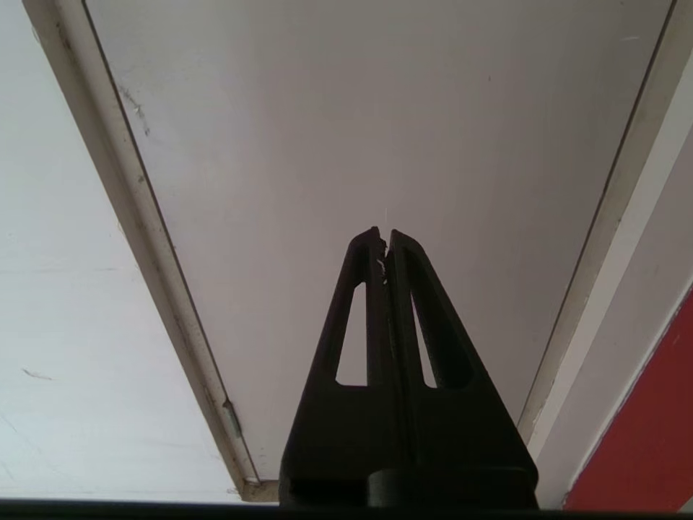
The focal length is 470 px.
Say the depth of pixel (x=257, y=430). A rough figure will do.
847 mm
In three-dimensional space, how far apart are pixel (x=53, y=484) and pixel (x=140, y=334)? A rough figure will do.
584 mm
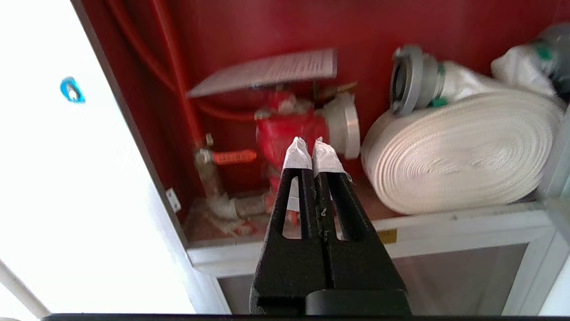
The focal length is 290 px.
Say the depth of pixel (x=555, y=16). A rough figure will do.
453 mm
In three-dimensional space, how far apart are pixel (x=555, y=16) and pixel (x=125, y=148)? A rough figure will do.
687 mm
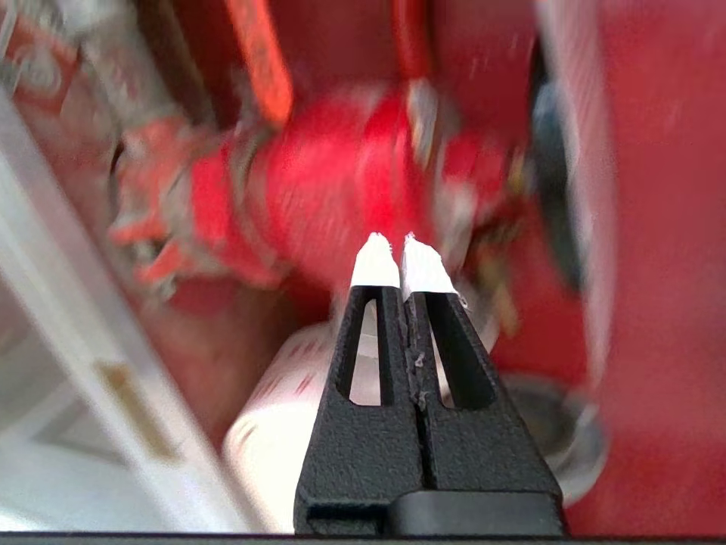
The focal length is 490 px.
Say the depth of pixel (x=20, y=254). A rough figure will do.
260 mm
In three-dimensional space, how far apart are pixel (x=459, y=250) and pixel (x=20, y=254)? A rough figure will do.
235 mm
